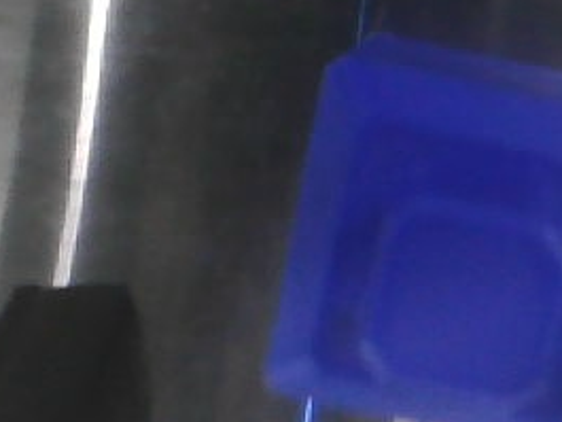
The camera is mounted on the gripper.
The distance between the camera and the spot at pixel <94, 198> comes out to 21 cm.
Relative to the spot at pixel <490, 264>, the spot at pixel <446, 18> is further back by 6 cm.
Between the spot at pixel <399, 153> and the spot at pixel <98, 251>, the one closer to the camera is the spot at pixel <399, 153>.
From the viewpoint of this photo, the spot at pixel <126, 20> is 20 cm away.
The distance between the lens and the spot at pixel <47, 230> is 21 cm.
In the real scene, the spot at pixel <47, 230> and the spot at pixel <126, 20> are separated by 4 cm, point to point.
